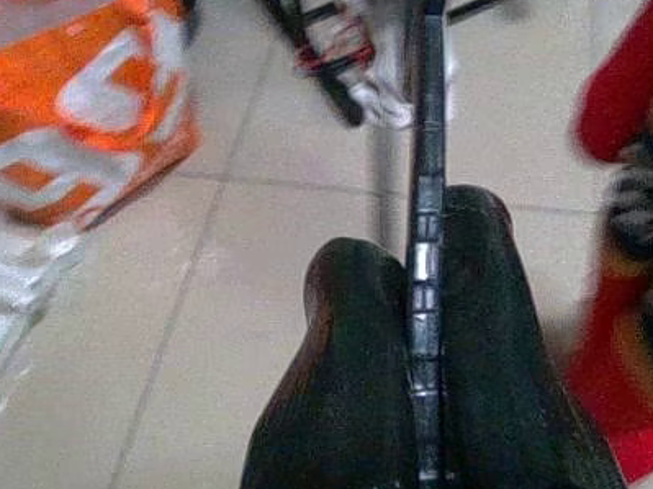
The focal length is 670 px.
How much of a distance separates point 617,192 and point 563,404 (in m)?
0.34

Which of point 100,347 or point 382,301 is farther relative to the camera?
point 100,347

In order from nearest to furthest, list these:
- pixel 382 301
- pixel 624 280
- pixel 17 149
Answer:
pixel 382 301, pixel 624 280, pixel 17 149

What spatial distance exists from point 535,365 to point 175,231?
95.9 cm

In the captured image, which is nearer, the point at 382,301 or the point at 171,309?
the point at 382,301

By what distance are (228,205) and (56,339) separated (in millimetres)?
299

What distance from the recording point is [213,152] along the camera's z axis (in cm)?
105.2

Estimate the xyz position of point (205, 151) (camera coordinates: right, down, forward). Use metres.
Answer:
(-0.189, -0.147, 1.056)

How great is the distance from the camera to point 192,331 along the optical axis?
0.92 m

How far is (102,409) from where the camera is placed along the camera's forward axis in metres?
0.88

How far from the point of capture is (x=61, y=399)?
89.7 cm

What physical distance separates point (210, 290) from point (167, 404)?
0.16 metres

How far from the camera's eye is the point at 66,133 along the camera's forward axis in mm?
873

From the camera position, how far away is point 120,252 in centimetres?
99.1

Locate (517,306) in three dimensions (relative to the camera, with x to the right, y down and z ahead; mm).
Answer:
(21, 7, 72)

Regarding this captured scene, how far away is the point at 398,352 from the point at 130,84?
88.0cm

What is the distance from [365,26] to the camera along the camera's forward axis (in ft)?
3.58

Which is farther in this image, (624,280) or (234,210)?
(234,210)

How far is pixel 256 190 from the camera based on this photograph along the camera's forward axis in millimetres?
1006

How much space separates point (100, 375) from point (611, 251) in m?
0.71

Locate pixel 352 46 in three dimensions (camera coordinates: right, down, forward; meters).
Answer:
(0.043, -0.325, 1.083)

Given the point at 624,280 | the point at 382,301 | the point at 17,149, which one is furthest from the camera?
the point at 17,149

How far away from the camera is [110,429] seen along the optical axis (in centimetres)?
86.9
